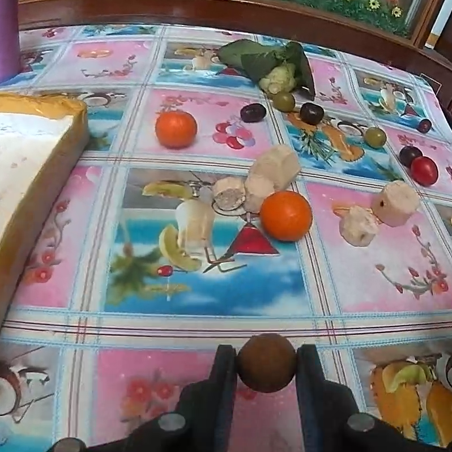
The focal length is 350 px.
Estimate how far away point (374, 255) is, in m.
0.256
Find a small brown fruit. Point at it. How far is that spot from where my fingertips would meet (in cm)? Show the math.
Where the fingertips would meet: pixel (263, 356), depth ≈ 13.1 cm
Small brown fruit: pixel (268, 363), depth ≈ 10.8 cm
Forward = object depth − fingertip depth = 10.8 − 13.1 = -2.3 cm
Right of the fingertips ≈ 0.1 cm
Down from the fingertips ≈ -0.3 cm
Distance = √(forward² + right² + down²) = √((-2.3)² + 0.1² + (-0.3)²) = 2.3 cm
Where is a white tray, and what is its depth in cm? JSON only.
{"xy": [4, 191], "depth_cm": 20.4}
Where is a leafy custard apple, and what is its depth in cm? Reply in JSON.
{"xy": [279, 73], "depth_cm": 36.0}
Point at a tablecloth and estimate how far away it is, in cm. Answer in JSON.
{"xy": [383, 283], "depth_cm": 24.0}
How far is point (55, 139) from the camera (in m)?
0.245
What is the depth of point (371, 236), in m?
0.253
